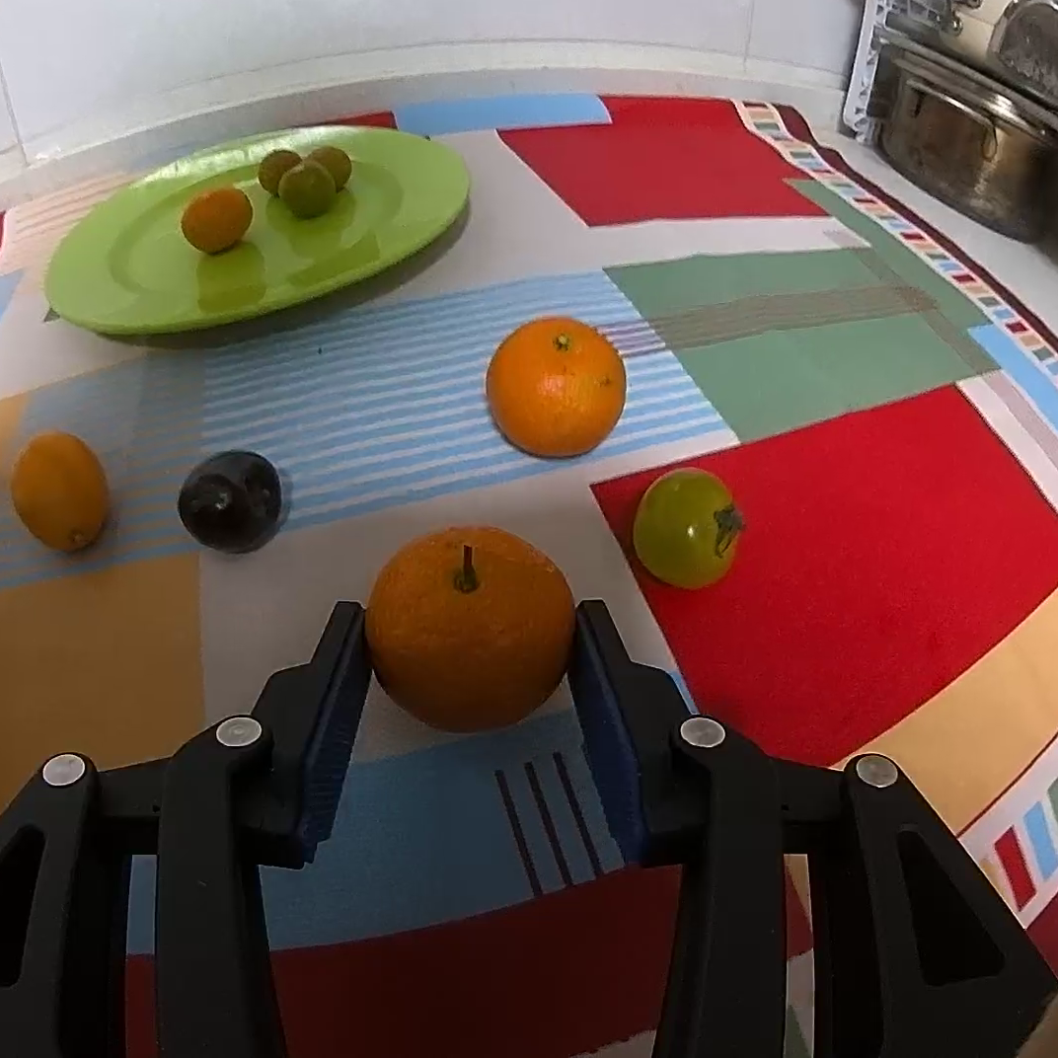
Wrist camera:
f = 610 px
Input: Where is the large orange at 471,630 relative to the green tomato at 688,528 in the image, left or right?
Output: left
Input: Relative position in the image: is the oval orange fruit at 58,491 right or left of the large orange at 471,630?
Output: left
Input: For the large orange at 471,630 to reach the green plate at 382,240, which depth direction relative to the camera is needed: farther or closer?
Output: farther
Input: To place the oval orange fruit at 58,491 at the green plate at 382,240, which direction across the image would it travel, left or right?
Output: right
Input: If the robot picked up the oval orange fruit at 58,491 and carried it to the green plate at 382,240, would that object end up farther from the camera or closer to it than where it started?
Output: farther
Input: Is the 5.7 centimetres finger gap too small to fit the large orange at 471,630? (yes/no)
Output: No
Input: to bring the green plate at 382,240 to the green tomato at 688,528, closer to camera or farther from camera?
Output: closer
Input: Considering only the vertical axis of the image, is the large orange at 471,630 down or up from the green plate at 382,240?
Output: down
